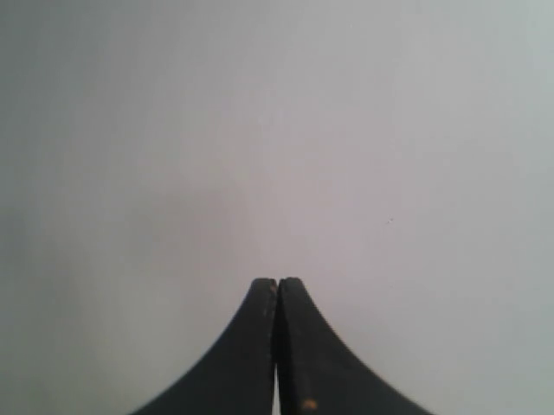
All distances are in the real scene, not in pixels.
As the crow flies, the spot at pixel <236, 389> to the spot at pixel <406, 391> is 531 mm.
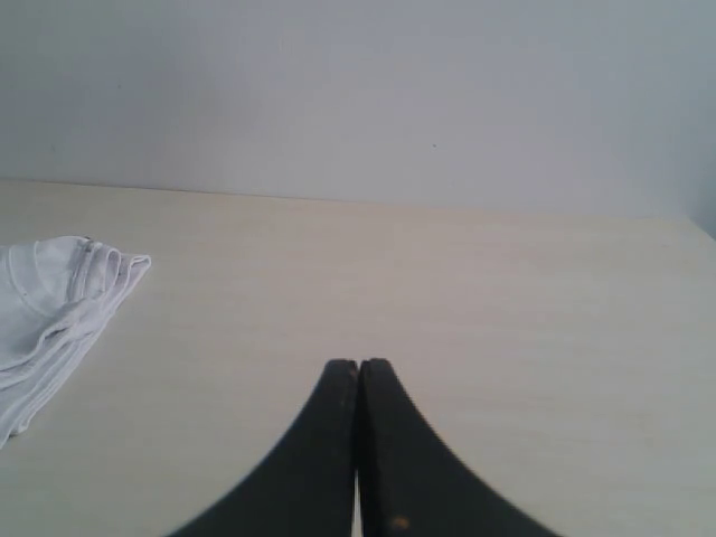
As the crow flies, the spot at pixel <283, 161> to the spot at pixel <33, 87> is 292 mm.
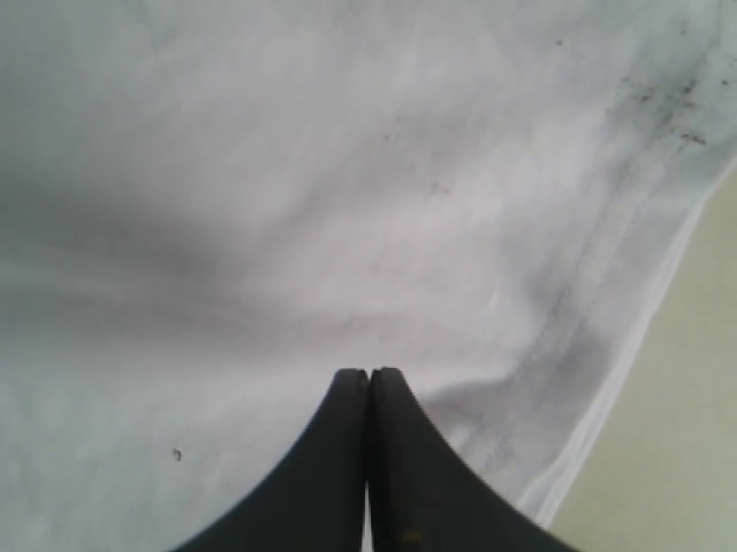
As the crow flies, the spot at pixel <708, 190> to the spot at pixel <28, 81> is 198 mm.
